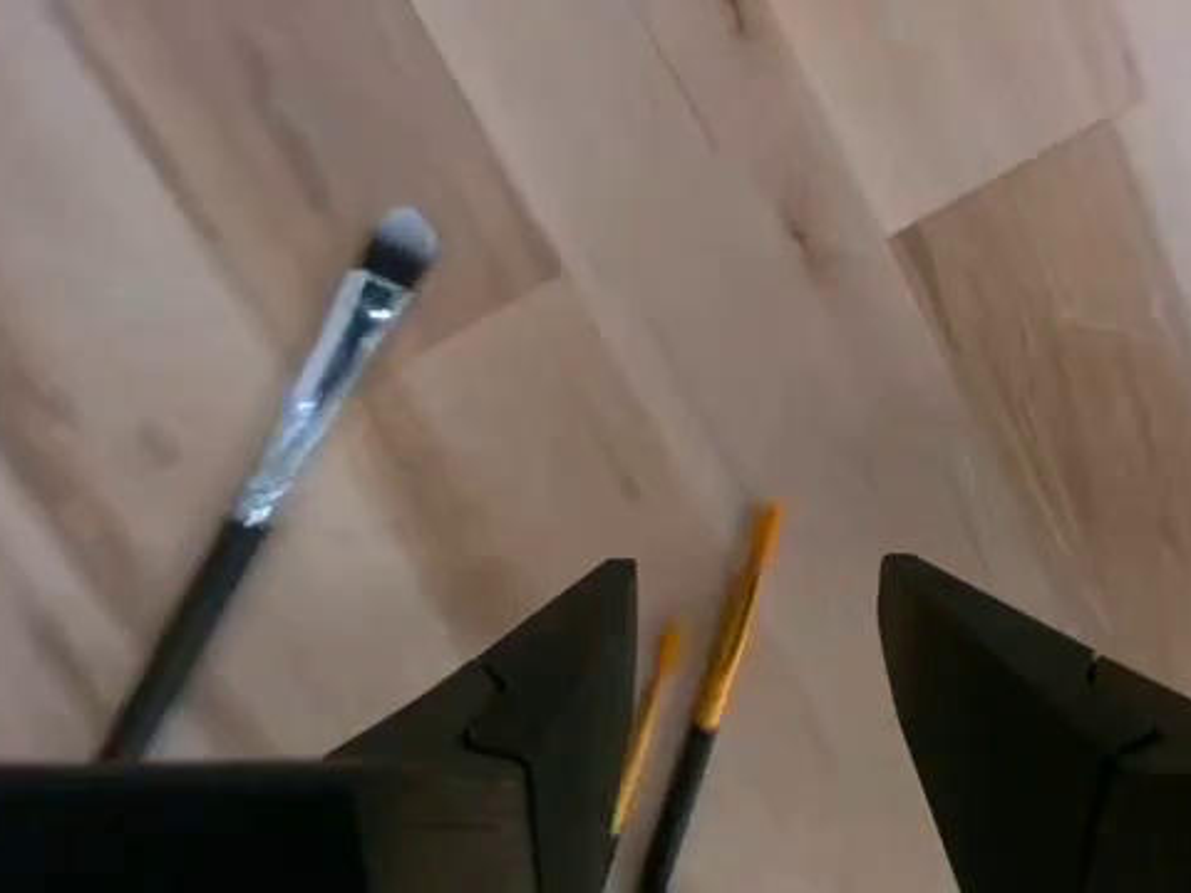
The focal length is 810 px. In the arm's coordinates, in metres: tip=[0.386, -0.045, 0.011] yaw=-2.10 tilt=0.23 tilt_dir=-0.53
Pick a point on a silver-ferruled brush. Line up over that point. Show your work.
Silver-ferruled brush: at (294, 447)
Going straight down, the gripper lands at: (762, 545)
Offset right in the image ≈ -0.072 m
Offset up in the image ≈ 0.016 m
Image right, in the arm's axes = (cos(yaw), sin(yaw)) = (cos(-2.10), sin(-2.10)) = (-0.505, -0.863)
Image up, in the arm's axes = (-sin(yaw), cos(yaw)) = (0.863, -0.505)
Move = offset right · image right + offset up · image up = -0.072 · (-0.505, -0.863) + 0.016 · (0.863, -0.505) = (0.050, 0.054) m
Goal = tip + move = (0.386, -0.045) + (0.050, 0.054) = (0.436, 0.009) m
Length of the move = √(0.050² + 0.054²) = 0.074 m
Lined up already (within 0.02 m)? 0.074 ≥ 0.02, so no
